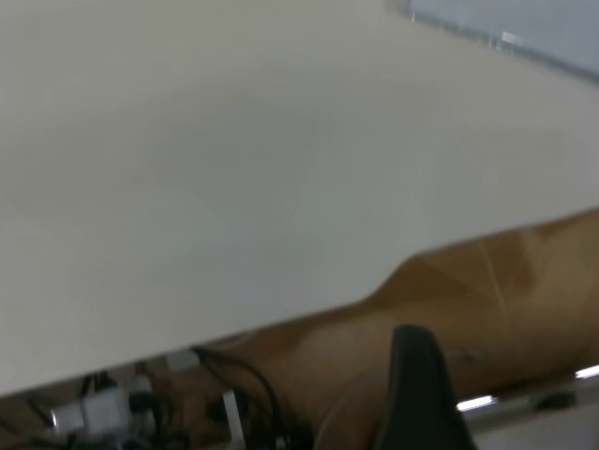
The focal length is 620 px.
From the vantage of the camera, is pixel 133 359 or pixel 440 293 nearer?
pixel 133 359

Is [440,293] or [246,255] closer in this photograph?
[246,255]

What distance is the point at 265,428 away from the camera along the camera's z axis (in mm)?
1189

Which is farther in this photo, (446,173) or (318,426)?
(318,426)

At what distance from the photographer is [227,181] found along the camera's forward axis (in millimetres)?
462

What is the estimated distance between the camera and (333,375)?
3.973 feet

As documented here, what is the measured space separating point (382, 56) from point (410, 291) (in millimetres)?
816

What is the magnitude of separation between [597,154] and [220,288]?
0.979 ft

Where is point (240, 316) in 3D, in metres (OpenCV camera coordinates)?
(-0.041, 0.065, 0.439)

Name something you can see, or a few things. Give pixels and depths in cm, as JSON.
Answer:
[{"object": "bag", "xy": [527, 14], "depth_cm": 49.4}, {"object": "wood-coloured floor", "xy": [506, 300], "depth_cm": 124.3}, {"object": "white connector", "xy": [103, 412], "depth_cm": 102.0}]

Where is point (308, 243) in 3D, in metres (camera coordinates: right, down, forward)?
(0.007, 0.013, 0.452)

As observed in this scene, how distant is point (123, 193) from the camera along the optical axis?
0.458 m

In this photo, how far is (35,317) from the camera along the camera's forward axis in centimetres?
43.8

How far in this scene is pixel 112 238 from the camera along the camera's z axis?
45.0 cm

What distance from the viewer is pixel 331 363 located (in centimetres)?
121.5

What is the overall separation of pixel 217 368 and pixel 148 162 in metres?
0.812

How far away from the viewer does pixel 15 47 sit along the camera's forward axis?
1.576 ft

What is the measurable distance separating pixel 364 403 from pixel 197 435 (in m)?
0.322
